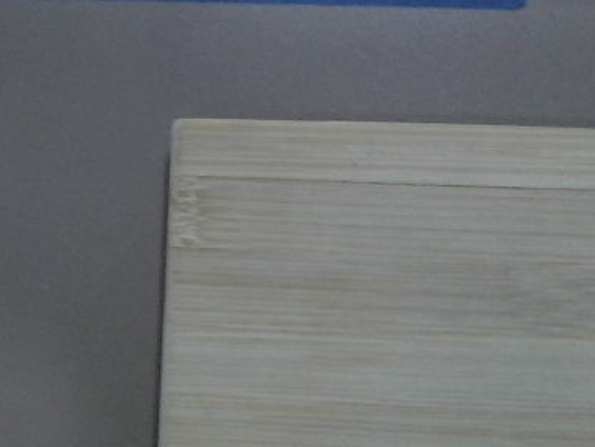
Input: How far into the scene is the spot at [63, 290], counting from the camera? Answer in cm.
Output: About 23.8 cm.
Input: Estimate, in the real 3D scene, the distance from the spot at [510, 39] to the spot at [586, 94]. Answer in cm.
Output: Roughly 3.2 cm in a straight line.
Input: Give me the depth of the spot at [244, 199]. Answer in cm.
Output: The camera is 22.7 cm from the spot at [244, 199].
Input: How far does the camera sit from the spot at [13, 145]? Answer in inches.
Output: I'd say 9.5 in.
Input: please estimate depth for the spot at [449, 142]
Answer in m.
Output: The camera is 0.233 m from the spot at [449, 142].
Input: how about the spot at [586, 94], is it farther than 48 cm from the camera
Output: nope
